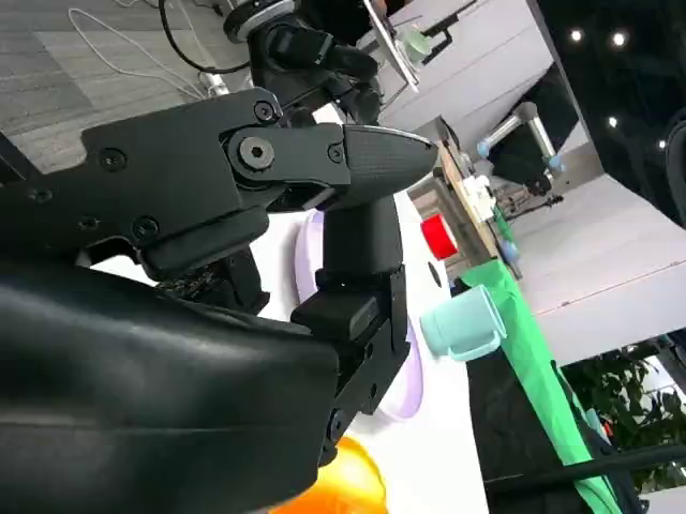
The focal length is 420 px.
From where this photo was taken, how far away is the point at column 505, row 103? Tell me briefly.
About 9.1 ft from the camera.

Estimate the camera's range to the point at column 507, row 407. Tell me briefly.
The camera is 2.8 ft from the point at column 507, row 407.

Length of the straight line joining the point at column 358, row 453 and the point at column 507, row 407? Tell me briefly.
The distance is about 2.4 ft.

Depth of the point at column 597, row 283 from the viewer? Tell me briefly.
That's 8.1 ft.

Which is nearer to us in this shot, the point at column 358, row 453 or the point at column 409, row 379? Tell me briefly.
The point at column 358, row 453 sits closer.

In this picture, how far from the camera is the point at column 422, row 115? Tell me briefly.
Around 9.5 ft.

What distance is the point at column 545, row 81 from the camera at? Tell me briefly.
I'd say 8.9 ft.

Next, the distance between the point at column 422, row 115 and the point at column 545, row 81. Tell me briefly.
Around 2.6 ft.

